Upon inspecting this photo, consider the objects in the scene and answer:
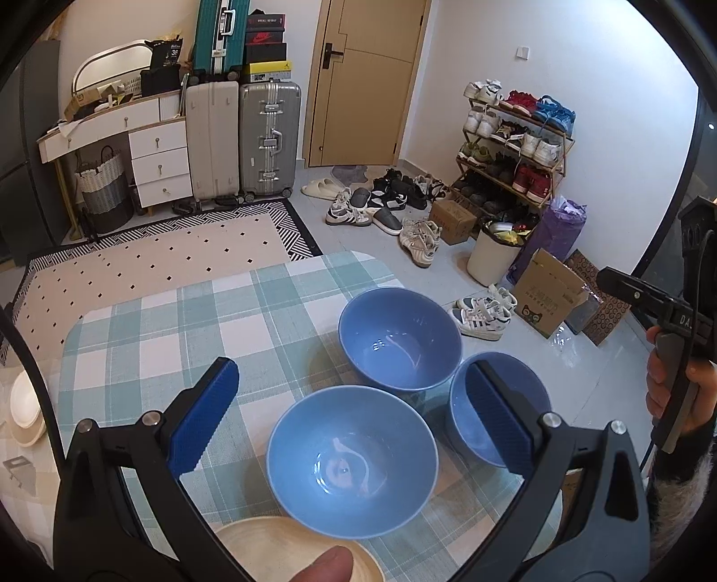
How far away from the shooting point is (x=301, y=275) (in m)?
0.635

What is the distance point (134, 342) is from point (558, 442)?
2.037 feet

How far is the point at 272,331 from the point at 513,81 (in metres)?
2.402

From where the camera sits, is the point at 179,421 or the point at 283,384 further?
the point at 283,384

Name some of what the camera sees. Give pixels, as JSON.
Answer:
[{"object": "cream round plate", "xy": [278, 554]}]

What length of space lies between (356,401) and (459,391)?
0.568 ft

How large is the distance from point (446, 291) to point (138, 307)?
152.3cm

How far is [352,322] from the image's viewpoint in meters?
0.447

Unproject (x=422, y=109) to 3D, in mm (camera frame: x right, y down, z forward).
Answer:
(756, -1858, 2499)

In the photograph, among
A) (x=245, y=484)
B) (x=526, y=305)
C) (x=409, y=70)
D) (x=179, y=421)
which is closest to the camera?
(x=179, y=421)

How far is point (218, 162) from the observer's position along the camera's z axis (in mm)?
1636

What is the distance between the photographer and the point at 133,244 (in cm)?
145.8

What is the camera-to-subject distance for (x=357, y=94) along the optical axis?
2.274 metres

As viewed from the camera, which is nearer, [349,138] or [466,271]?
[466,271]

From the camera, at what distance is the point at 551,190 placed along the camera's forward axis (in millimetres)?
1411

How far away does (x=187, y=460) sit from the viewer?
64mm

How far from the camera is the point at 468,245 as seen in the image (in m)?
1.995

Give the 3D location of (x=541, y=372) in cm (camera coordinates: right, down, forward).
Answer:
(100.6, 49.3, 115.3)
